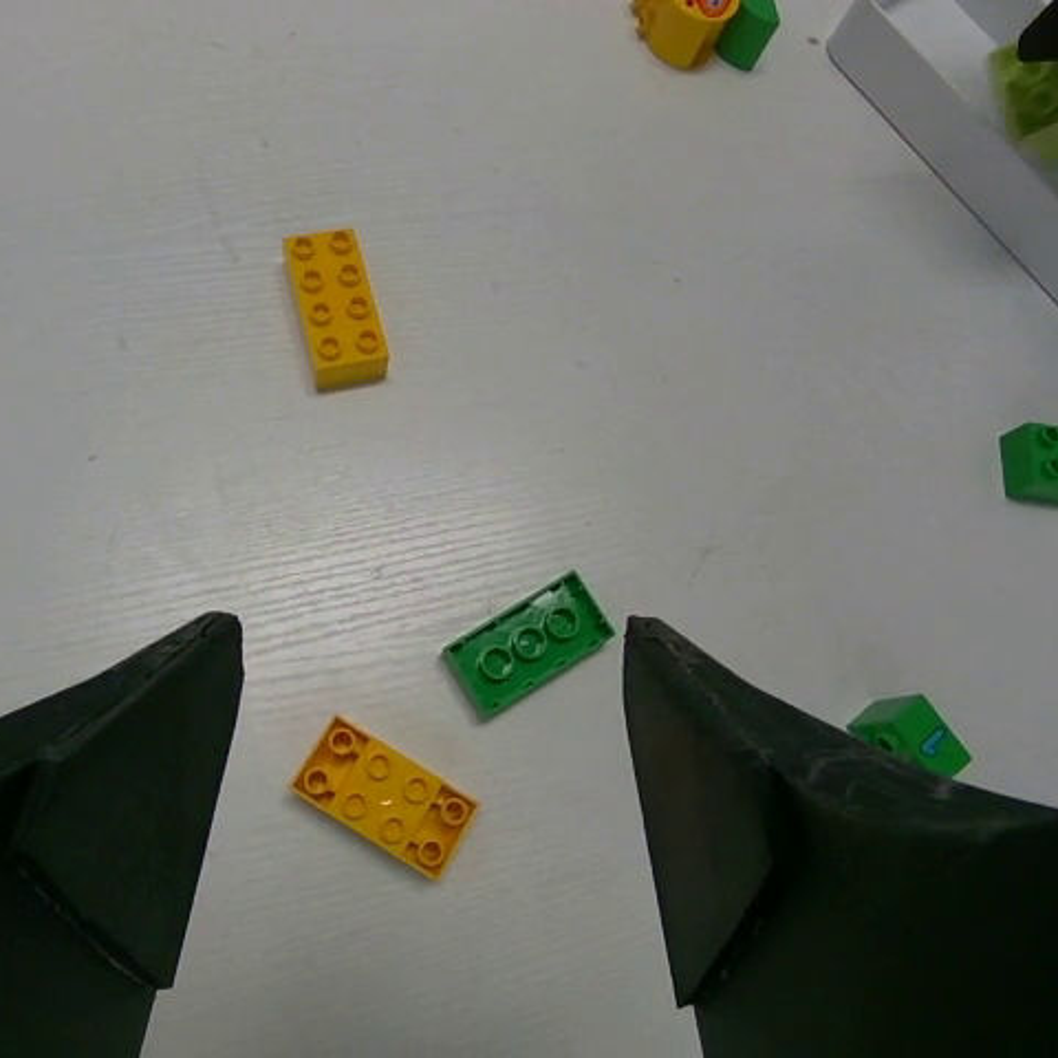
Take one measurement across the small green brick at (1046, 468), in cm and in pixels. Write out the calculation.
Actual size ≈ 3.7 cm
Opposite edges: (1046, 424), (1046, 503)
Apparent size = 503 − 424 = 79 px
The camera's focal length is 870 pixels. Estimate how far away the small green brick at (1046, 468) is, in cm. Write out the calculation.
Distance from the camera = focal length × actual size ÷ apparent size = 870 × 3.7 ÷ 79 = 40.7 cm
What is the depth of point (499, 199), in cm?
41.3
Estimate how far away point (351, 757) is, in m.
0.320
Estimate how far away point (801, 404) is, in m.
0.409
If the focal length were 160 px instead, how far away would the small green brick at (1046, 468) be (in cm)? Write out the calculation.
Distance from the camera = focal length × actual size ÷ apparent size = 160 × 3.7 ÷ 79 = 7.5 cm
